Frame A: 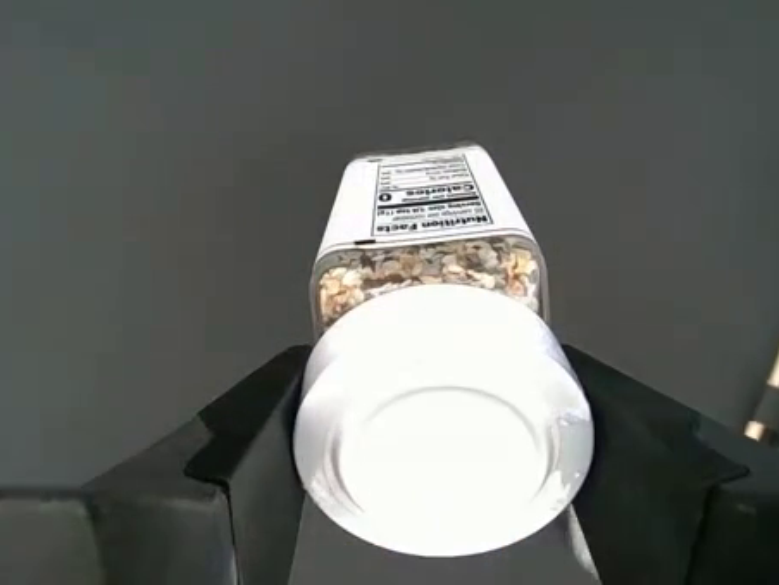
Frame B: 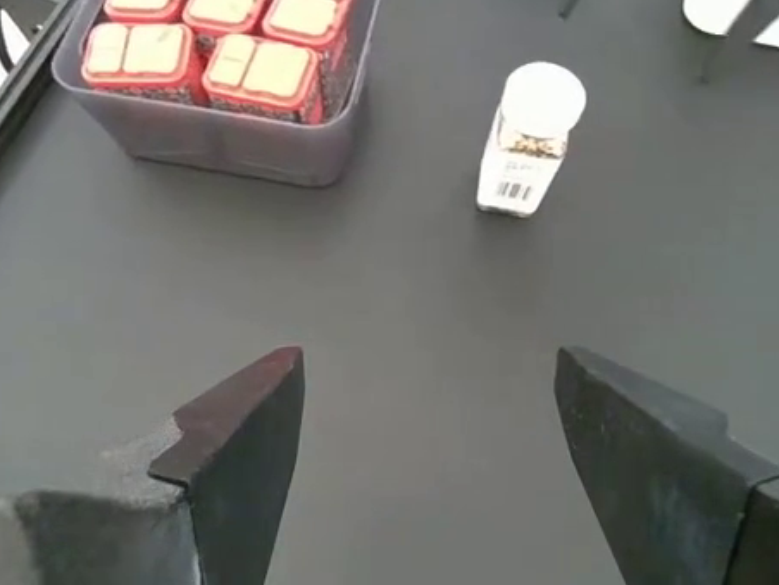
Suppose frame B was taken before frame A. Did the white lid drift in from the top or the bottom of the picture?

The top

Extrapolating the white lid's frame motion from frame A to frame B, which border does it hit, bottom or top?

Top

